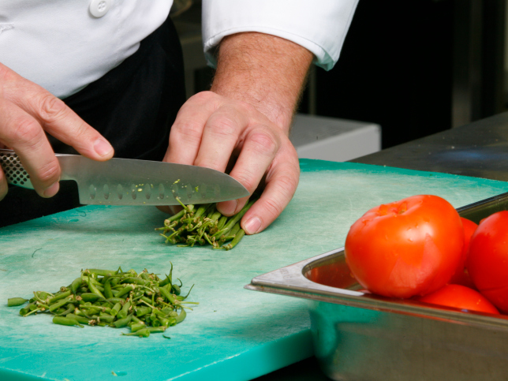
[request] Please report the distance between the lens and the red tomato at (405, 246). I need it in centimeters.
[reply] roughly 71.4 centimeters
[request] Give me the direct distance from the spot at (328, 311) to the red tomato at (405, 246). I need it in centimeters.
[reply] roughly 7.1 centimeters
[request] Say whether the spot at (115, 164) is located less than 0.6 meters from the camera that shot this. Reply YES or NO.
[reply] NO
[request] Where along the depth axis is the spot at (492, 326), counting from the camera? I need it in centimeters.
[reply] roughly 66.7 centimeters
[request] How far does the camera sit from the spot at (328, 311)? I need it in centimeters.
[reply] roughly 72.7 centimeters
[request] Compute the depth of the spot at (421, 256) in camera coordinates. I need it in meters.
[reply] roughly 0.709 meters
